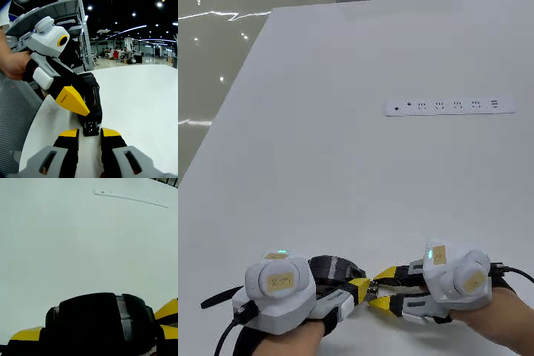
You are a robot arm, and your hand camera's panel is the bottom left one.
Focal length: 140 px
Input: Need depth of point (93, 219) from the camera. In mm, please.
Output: 297 mm
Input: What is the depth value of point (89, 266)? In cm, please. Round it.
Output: 21 cm
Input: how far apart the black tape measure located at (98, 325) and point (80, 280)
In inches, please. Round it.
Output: 5 in
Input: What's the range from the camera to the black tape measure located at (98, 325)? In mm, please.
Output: 74 mm
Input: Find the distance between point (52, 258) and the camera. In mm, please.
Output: 212 mm
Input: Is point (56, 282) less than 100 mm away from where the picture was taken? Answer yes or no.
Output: No
